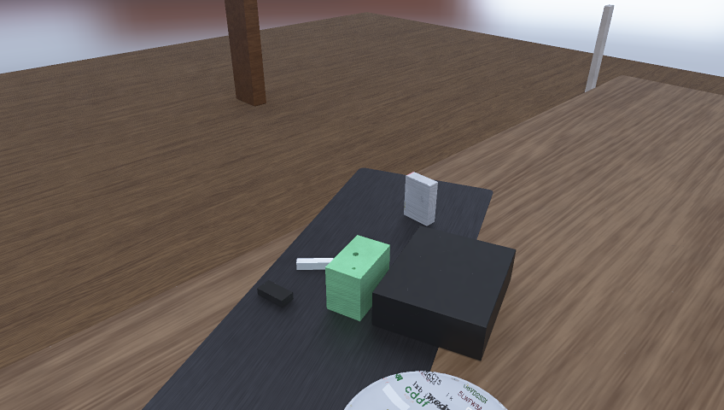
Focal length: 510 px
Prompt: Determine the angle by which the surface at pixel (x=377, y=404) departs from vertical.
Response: about 68°

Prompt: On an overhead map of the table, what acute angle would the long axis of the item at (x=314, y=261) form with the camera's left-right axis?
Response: about 2°

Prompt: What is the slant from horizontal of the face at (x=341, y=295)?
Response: about 90°

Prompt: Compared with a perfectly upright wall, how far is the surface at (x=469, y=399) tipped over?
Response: about 66°

